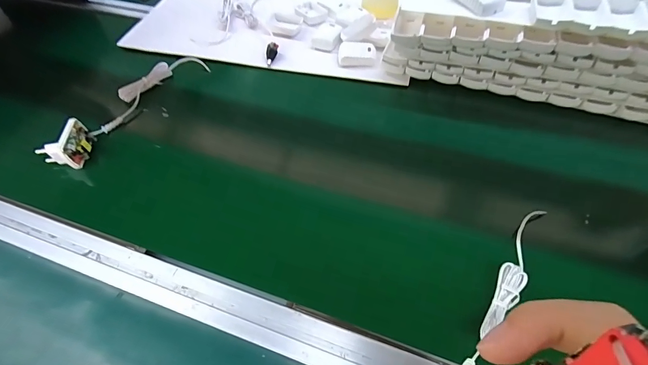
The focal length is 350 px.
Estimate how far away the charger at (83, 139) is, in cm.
51.4
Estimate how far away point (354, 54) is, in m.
0.554
